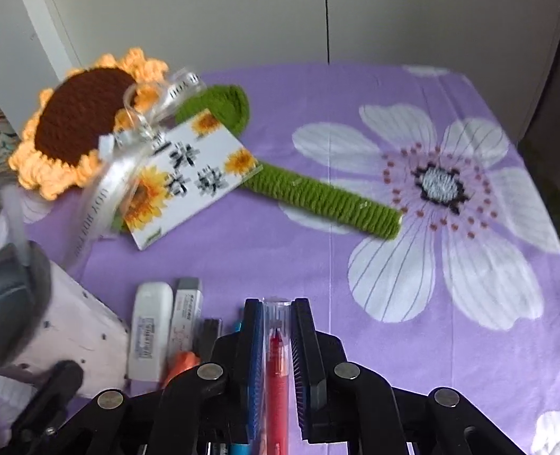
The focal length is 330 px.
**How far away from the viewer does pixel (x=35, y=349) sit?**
10.8 cm

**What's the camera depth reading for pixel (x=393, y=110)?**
31.1 cm

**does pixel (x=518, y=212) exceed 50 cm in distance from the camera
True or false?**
False

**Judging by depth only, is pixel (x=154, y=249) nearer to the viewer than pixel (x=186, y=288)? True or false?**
False

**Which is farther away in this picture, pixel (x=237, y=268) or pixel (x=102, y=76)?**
Pixel (x=102, y=76)

